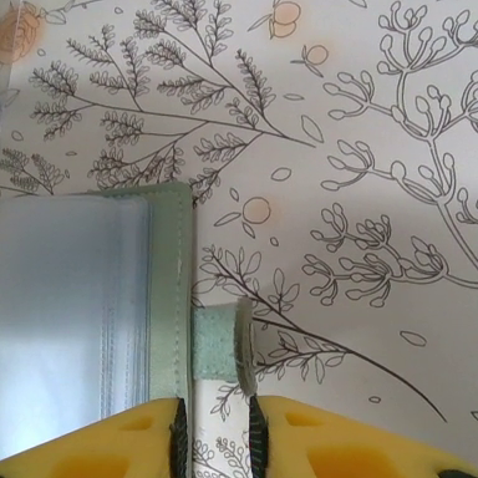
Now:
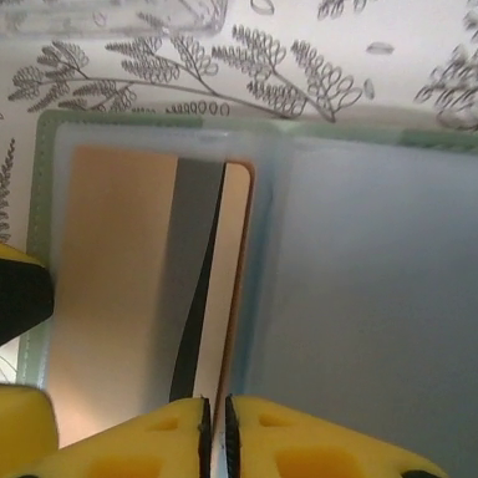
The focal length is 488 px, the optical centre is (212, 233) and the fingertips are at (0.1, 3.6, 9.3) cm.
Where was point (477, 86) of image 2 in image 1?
[111, 167]
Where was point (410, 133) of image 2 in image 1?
[85, 193]
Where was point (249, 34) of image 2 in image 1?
[11, 152]
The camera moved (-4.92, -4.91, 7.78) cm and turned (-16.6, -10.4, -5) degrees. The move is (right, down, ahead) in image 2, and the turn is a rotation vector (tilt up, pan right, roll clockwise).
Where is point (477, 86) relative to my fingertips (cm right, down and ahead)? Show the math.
Match in image 1: (111, 167)
Lens distortion: small
With the camera's turn undone = (111, 167) rotated by (16.6, 10.4, 5) degrees = (210, 10)
Parallax in x = 210 - 477 = -267 px
Pixels from centre = 210 - 212 = -2 px
Depth = (focal length * move right - pixels from centre * move ahead) / parallax = (488 * (-4.92) - (-2) * 7.78) / (-267) = (-2400.96 - (-15.56)) / (-267) = -2385.4 / (-267) = 8.9 cm
Right of the camera = (x - centre x) * depth / focal length = (477 - 212) * 8.9 / 488 = 4.8 cm
Down from the camera = (y - centre y) * depth / focal length = (86 - 233) * 8.9 / 488 = -2.7 cm
Offset = (right, down, depth) - fingertips = (4.8, -2.7, 8.9) - (0.1, 3.6, 9.3) = (4.7, -6.3, -0.4) cm
Between the fingers? no
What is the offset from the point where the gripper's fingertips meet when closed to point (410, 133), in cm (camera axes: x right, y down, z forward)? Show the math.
Match in image 1: (85, 193)
Lens distortion: small
With the camera's turn undone = (85, 193) rotated by (16.6, 10.4, 5) degrees = (182, 38)
Parallax in x = 182 - 410 = -228 px
Pixels from centre = 182 - 212 = -30 px
Depth = (focal length * move right - pixels from centre * move ahead) / parallax = (488 * (-4.92) - (-30) * 7.78) / (-228) = (-2400.96 - (-233.4)) / (-228) = -2167.56 / (-228) = 9.5 cm
Right of the camera = (x - centre x) * depth / focal length = (410 - 212) * 9.5 / 488 = 3.9 cm
Down from the camera = (y - centre y) * depth / focal length = (133 - 233) * 9.5 / 488 = -1.9 cm
Offset = (right, down, depth) - fingertips = (3.9, -1.9, 9.5) - (0.1, 3.6, 9.3) = (3.8, -5.5, 0.2) cm
Between the fingers? no
